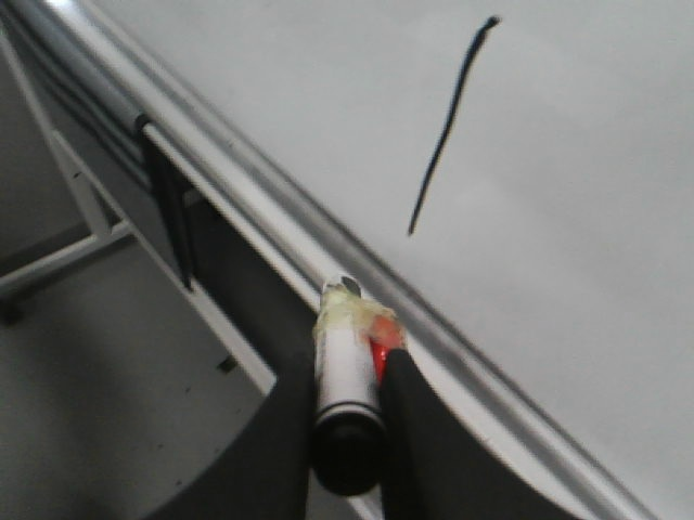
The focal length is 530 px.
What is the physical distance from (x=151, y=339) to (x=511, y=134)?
119.7 centimetres

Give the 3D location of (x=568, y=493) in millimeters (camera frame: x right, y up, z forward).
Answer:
(103, -116, 254)

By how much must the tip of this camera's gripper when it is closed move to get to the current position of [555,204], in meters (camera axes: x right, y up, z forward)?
(0.063, 0.046, 0.050)

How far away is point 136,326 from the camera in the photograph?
123.8 centimetres

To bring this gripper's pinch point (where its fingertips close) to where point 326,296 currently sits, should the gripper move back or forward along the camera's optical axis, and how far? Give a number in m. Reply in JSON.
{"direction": "forward", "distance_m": 0.044}

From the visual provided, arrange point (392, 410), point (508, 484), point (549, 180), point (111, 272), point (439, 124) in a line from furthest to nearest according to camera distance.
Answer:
point (111, 272) → point (439, 124) → point (549, 180) → point (392, 410) → point (508, 484)

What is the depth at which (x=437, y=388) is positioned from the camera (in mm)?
286

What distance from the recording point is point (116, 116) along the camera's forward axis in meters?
0.524

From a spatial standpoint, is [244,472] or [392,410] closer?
[244,472]

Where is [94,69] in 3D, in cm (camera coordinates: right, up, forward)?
(-24.9, 17.4, 52.0)

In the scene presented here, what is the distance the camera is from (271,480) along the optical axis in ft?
0.223

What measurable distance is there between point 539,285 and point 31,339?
1.287m

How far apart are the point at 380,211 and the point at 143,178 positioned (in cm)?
39.2

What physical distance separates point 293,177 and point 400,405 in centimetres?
22.4

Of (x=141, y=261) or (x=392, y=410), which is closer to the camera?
(x=392, y=410)

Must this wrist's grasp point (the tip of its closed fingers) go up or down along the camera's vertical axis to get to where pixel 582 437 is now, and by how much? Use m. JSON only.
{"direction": "down", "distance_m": 0.044}

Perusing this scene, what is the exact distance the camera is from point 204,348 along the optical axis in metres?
1.220

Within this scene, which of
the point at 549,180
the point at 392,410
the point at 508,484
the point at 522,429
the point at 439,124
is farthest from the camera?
the point at 522,429

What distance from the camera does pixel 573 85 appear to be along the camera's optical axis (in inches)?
5.59

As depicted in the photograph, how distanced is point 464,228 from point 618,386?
7.7 centimetres

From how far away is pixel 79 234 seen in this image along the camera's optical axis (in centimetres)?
125.6

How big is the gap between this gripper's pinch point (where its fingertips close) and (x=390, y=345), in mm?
15

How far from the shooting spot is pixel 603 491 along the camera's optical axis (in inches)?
8.49

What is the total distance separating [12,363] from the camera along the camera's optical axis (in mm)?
1157

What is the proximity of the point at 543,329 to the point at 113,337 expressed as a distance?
1.200m

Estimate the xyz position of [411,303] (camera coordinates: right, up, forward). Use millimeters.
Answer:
(30, -27, 261)

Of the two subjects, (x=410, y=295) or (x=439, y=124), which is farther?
(x=410, y=295)
